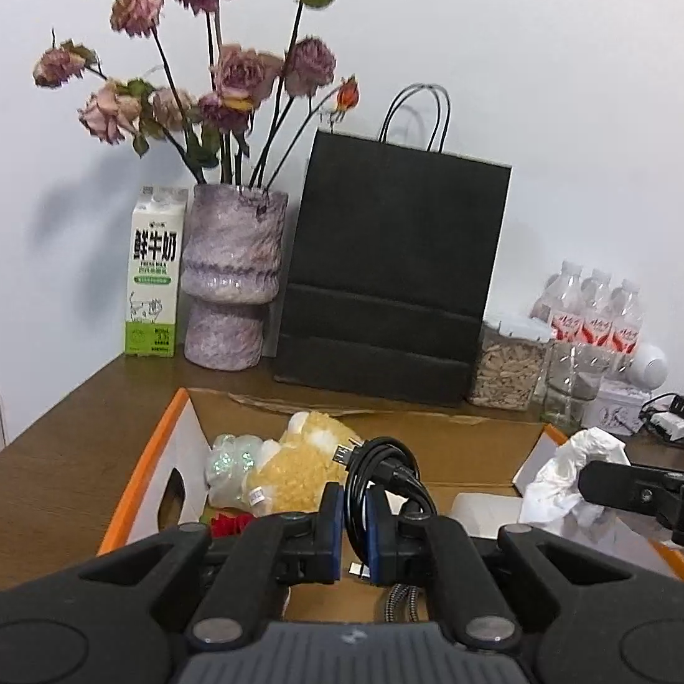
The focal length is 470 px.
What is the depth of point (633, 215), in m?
0.649
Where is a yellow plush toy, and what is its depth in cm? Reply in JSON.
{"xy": [304, 462], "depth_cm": 29.4}
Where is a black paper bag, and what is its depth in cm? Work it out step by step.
Pixel: (391, 281)
Endpoints: (291, 255), (488, 288)
Apparent span = √((488 − 291)² + (288 − 255)²) = 200 px
True span ≈ 25.3 cm
Distance from the camera = focal length × true span / apparent span = 470 × 25.3 / 200 = 59.5 cm
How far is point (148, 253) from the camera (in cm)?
56.4
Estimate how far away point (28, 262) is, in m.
0.653
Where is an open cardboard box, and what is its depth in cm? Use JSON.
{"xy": [154, 462], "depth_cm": 26.0}
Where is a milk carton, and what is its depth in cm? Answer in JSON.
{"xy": [154, 275], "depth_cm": 57.7}
